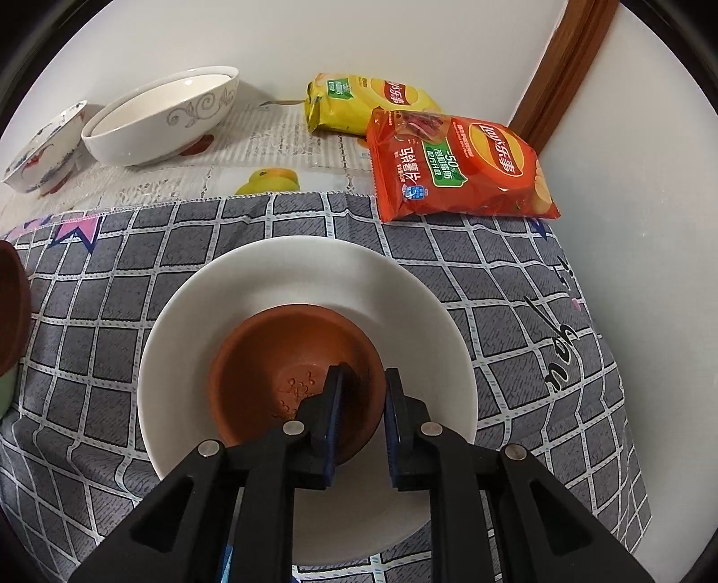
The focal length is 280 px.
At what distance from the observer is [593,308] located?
0.306 metres

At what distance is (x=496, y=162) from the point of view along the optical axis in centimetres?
19.7

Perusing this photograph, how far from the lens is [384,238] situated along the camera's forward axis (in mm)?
194

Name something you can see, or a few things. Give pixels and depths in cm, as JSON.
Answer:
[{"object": "red chip bag", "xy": [458, 166], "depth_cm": 18.7}, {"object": "small brown dish", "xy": [292, 381], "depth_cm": 11.8}, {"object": "white bowl", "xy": [305, 274], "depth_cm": 11.5}, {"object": "yellow chip bag", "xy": [359, 103], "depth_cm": 22.9}]

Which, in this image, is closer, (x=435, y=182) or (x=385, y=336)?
(x=385, y=336)

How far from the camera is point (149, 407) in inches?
2.65

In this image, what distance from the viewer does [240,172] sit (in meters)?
0.198

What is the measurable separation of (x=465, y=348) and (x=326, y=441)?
6.2cm

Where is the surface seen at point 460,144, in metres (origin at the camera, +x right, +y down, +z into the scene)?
(0.080, -0.135, 0.193)

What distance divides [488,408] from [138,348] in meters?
0.207

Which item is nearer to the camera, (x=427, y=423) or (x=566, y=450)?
(x=427, y=423)

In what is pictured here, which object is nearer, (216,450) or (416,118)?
(216,450)

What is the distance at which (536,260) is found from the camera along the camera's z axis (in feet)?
0.726

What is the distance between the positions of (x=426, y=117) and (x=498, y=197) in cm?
9.1

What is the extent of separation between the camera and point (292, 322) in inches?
4.53

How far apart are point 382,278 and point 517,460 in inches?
3.35

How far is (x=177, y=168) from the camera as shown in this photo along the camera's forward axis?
18.9 cm

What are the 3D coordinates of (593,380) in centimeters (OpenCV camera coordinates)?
(18.6, 6.0, 16.0)
